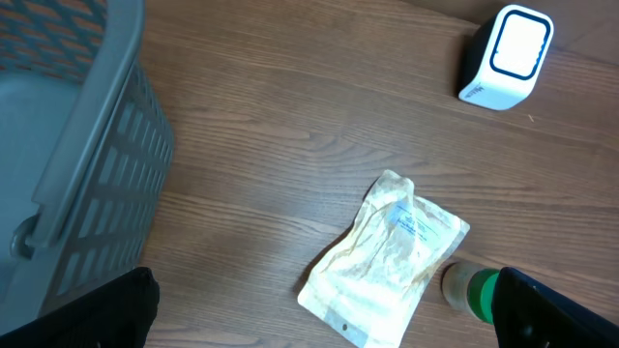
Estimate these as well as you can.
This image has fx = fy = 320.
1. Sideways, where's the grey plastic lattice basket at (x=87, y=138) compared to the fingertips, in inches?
left by 4.5 in
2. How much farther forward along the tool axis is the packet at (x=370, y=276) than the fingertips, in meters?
0.243 m
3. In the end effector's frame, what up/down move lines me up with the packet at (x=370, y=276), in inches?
down by 9.1 in
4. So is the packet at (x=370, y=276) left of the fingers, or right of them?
right
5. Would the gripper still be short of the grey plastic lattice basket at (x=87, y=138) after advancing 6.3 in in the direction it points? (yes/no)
no
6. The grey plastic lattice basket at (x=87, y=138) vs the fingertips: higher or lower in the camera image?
higher
